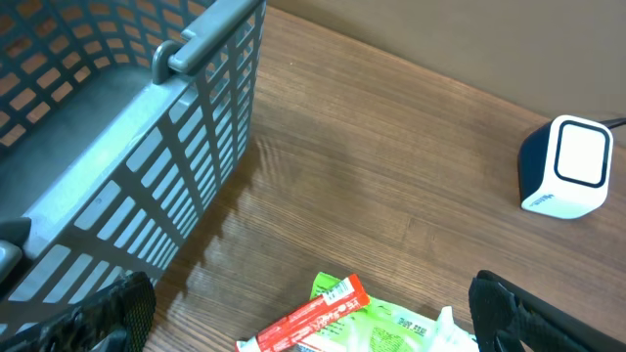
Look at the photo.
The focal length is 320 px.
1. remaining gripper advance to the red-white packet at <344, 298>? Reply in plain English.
In the pointing direction, the distance still to close between the jaws and the red-white packet at <344, 298> is 17.5 centimetres.
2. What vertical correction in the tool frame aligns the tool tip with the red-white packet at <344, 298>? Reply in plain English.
The gripper's vertical error to the red-white packet at <344, 298>, expressed in its own frame, is 19.3 centimetres down.
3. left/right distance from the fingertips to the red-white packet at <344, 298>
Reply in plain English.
The sideways correction needed to align the end effector with the red-white packet at <344, 298> is 3.3 centimetres right.
